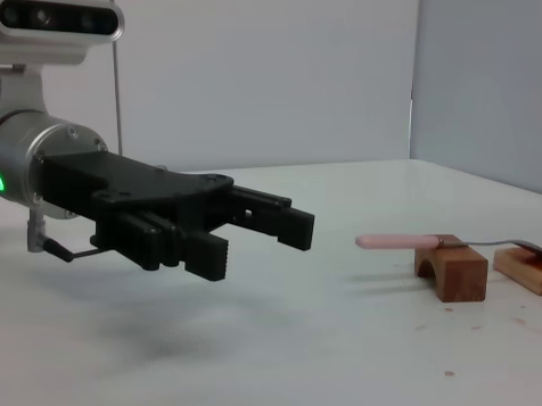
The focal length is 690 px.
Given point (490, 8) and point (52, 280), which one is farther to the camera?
point (490, 8)

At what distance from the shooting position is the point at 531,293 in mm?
464

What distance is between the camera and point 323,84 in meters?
0.91

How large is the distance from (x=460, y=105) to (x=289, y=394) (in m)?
0.64

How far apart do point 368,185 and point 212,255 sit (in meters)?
0.52

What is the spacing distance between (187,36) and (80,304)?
0.47 metres

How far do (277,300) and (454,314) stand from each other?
114 mm

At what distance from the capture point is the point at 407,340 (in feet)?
1.29

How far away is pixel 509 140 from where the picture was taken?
0.81 metres

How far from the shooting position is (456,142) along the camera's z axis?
90.1 centimetres

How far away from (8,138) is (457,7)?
65.0 cm

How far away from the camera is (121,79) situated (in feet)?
2.69

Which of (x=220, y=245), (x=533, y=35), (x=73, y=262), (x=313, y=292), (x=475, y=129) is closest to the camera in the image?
(x=220, y=245)

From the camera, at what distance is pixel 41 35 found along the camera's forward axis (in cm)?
36.2

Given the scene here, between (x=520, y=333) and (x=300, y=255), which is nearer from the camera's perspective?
(x=520, y=333)

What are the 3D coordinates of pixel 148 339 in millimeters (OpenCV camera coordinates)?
(-69, 77, 391)

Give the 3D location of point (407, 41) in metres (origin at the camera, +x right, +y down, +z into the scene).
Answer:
(0.186, -0.221, 0.943)

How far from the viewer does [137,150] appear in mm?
846

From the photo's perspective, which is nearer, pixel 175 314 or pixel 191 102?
pixel 175 314

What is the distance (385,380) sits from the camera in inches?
13.57

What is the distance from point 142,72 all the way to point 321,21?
23.9 cm

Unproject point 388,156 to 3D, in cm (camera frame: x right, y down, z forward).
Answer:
(16.7, -6.6, 97.5)

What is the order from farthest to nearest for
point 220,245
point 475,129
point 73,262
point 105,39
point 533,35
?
point 475,129 → point 533,35 → point 73,262 → point 105,39 → point 220,245
